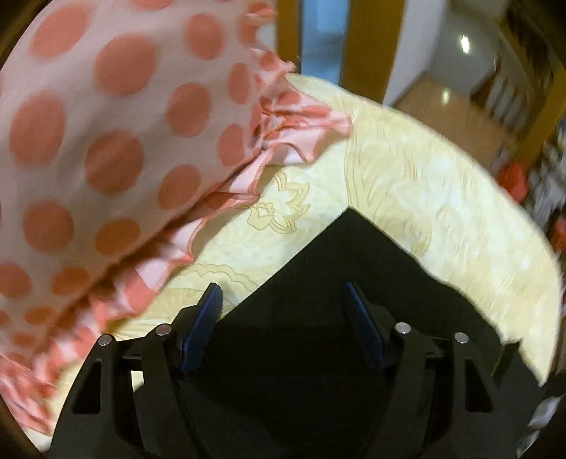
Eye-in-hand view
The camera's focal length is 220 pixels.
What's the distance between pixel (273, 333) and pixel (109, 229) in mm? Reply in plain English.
roughly 100 millimetres
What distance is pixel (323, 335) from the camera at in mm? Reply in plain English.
About 102 millimetres.
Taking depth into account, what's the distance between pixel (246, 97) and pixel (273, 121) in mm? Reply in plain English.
It's about 45 millimetres.
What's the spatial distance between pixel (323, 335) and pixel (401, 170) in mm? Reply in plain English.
Close to 147 millimetres.
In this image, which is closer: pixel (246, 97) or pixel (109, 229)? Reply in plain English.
Pixel (109, 229) is the nearer one.
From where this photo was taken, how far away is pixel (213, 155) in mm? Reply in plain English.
Close to 116 millimetres.
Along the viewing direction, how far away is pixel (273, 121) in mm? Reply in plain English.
Somewhere near 162 millimetres.
